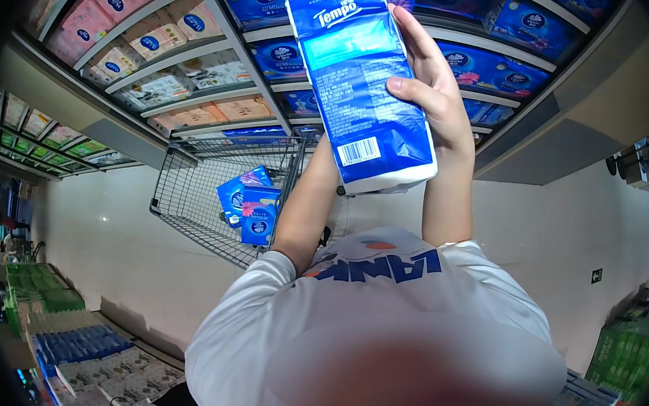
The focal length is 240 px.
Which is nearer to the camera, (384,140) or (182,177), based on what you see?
(384,140)

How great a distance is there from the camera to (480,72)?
0.681 metres

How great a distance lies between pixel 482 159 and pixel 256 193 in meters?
1.449

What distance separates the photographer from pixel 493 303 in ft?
0.645

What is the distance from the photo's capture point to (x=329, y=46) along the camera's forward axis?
0.640ft

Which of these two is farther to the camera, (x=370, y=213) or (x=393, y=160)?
(x=370, y=213)

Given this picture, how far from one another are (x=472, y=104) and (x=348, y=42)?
104.4 cm

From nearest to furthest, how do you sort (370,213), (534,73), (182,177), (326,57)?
(326,57) → (534,73) → (182,177) → (370,213)

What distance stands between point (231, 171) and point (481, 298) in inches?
47.73

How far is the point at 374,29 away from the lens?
0.180m

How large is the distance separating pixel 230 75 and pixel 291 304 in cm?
100.7

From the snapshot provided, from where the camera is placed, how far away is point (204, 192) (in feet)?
3.733

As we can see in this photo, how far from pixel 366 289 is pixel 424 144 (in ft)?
0.551

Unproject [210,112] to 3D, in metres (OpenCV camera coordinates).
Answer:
(-0.648, -0.508, 1.169)

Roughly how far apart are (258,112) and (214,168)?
38.1cm

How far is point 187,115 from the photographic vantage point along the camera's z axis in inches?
46.95

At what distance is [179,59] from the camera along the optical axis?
74.0 centimetres

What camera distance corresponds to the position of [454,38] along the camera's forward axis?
1.669 ft

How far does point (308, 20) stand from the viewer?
0.619 feet

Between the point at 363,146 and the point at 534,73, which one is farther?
the point at 534,73

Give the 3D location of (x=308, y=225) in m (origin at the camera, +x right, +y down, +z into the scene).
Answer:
(-0.027, 0.039, 0.412)

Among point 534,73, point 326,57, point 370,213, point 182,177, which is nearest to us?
point 326,57

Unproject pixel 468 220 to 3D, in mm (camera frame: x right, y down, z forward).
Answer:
(231, 28, 330)
